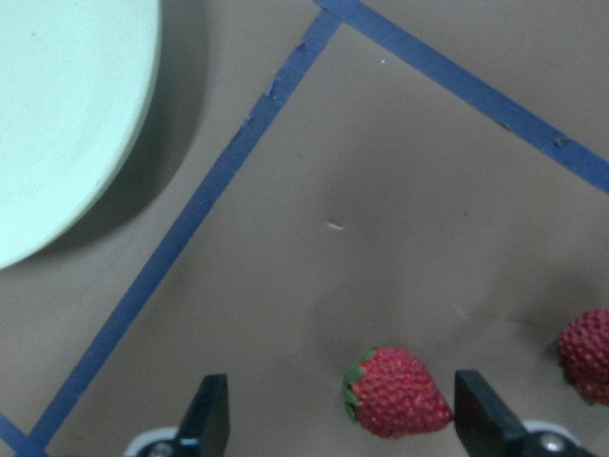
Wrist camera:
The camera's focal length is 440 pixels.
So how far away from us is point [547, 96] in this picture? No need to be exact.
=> 17 cm.
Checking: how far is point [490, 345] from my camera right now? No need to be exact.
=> 17 cm.
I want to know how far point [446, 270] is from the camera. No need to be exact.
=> 17 cm.
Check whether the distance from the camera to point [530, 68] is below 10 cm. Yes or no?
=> No.
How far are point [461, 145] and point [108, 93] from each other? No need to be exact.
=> 14 cm.
